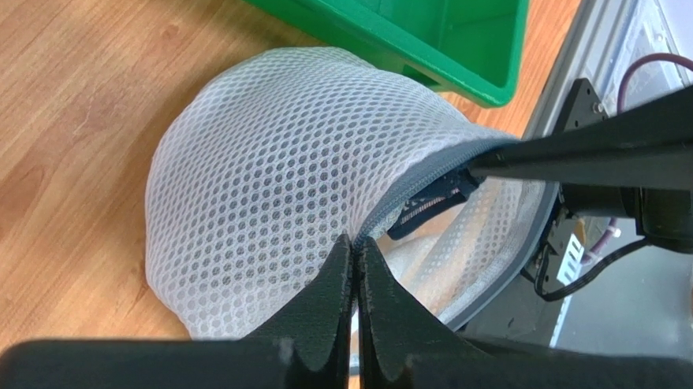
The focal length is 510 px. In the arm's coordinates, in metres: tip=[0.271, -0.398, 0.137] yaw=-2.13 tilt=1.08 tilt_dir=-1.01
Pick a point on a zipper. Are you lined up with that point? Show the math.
Zipper: at (416, 184)
Spot straight below the gripper: (191, 228)
Error right in the picture ≈ 0.012 m
Error up in the picture ≈ 0.019 m
Picture right, in the arm's axes = (cos(yaw), sin(yaw)) = (cos(-2.13), sin(-2.13)) = (-0.531, -0.848)
Picture up, in the arm's axes = (-sin(yaw), cos(yaw)) = (0.848, -0.531)
Move = error right · picture right + error up · picture up = 0.012 · (-0.531, -0.848) + 0.019 · (0.848, -0.531) = (0.010, -0.020) m
New position = tip + move = (0.271, -0.398) + (0.010, -0.020) = (0.281, -0.418) m
Distance to move = √(0.010² + (-0.020)²) = 0.022 m
Lined up (within 0.02 m)? 0.022 ≥ 0.02, so no
